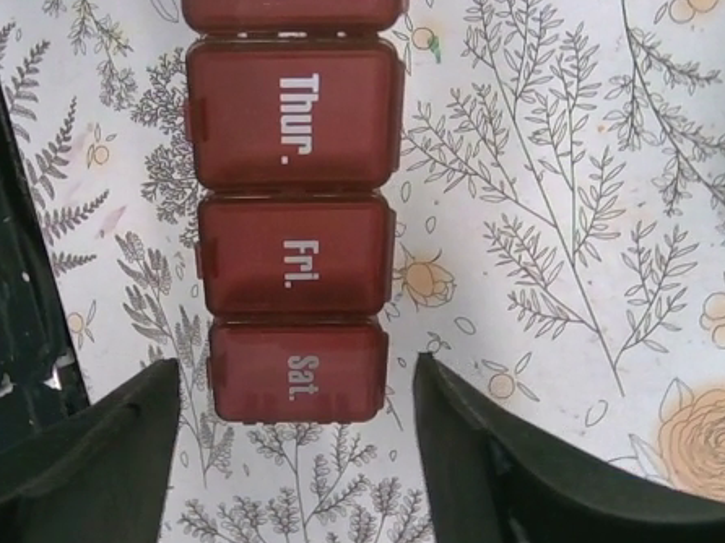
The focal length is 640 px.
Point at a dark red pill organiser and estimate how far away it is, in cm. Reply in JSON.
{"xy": [286, 114], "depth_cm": 11.6}
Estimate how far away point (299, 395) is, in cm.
14.4
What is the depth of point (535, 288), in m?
0.230
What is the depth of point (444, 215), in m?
0.237
